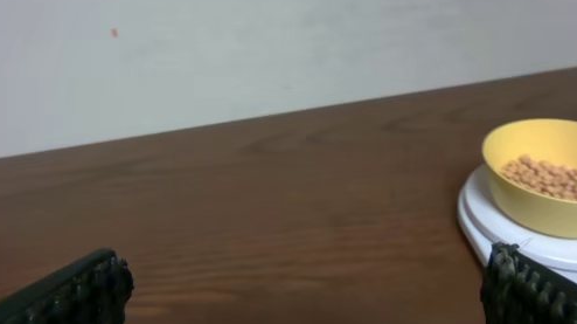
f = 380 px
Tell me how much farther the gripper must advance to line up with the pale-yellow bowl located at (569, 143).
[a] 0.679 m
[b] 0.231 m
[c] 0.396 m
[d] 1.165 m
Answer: [b]
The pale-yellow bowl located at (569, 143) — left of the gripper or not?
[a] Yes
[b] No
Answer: [b]
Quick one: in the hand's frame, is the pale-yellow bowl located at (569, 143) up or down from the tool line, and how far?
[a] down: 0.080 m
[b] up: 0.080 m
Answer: [a]
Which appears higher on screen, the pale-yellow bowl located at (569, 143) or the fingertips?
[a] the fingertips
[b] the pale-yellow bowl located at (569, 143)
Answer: [b]
